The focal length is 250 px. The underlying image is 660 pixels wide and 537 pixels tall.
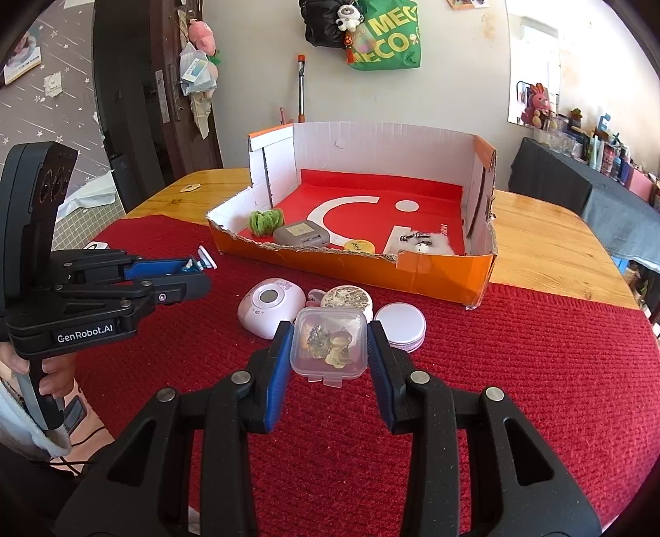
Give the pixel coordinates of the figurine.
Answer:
[200,258]

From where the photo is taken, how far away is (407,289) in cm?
18.6

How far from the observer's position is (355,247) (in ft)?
0.703

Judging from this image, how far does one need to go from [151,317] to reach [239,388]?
6.95 inches

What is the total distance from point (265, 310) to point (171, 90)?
0.950m

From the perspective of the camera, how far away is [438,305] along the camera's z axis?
178 millimetres

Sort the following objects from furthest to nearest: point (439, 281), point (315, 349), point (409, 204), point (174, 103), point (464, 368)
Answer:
1. point (174, 103)
2. point (409, 204)
3. point (439, 281)
4. point (464, 368)
5. point (315, 349)

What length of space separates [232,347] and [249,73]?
54.84 inches

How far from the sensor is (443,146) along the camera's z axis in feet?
0.879

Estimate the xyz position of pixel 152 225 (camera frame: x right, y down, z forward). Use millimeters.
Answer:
(-278, -61, 332)

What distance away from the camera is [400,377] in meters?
0.076

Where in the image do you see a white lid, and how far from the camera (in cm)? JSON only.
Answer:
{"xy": [400, 324], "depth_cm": 15.6}

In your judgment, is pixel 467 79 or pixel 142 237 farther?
pixel 467 79

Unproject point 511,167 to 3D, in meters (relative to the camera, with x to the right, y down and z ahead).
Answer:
(0.847, -0.446, 0.895)

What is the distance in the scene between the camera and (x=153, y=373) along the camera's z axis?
0.141 meters

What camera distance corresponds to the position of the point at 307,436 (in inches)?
4.43

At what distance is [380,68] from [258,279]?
100.9cm

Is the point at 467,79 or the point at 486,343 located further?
the point at 467,79

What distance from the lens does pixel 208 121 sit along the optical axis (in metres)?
1.113
